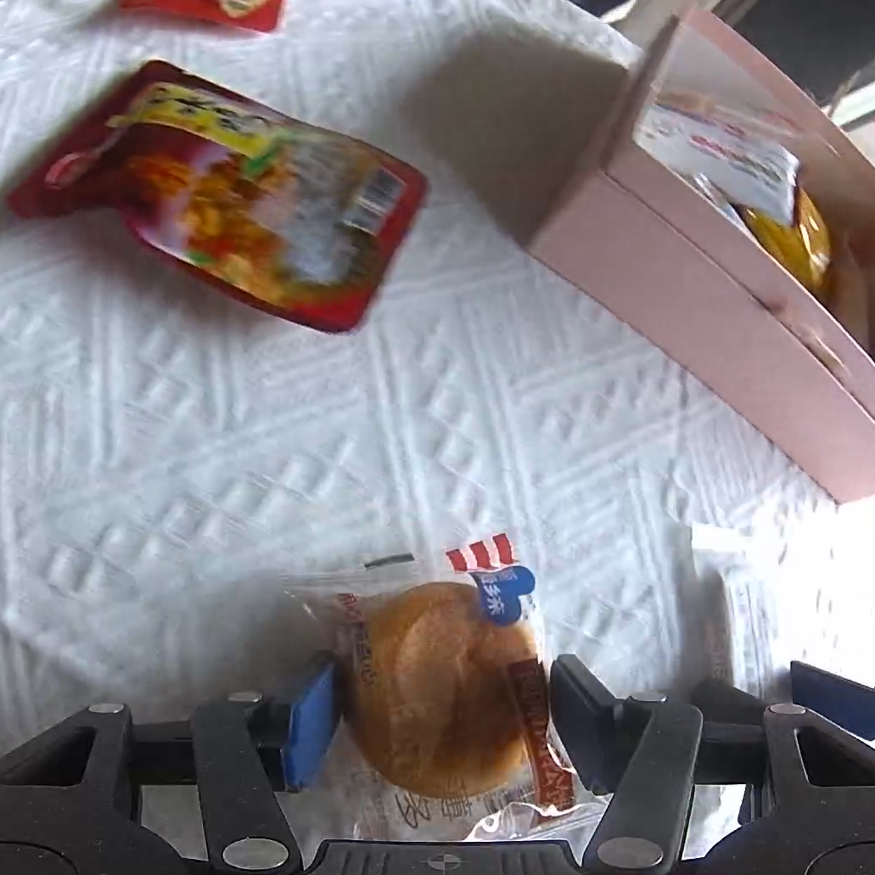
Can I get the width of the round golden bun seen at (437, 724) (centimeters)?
The round golden bun seen at (437, 724): about 3.5cm.
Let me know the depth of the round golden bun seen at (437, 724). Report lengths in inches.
5.0in or so.
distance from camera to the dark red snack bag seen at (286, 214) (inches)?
About 7.1in.
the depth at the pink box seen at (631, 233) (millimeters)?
Depth: 201mm.
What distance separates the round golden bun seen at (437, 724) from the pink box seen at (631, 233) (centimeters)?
17.4cm
